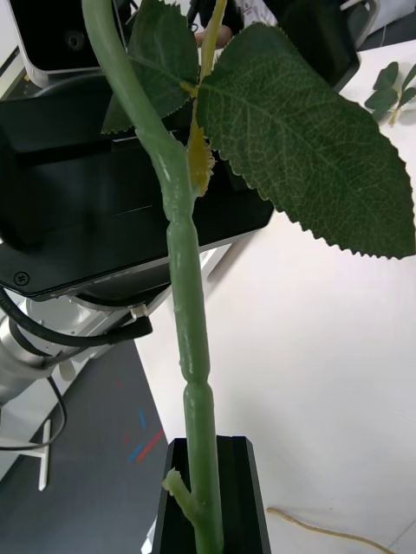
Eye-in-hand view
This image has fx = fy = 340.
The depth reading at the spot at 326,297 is 428 mm.
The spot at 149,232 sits 123 mm from the camera.
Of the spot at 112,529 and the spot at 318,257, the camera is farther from the spot at 112,529.
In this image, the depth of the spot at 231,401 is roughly 469 mm.
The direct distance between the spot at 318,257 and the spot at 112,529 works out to 1850 mm.
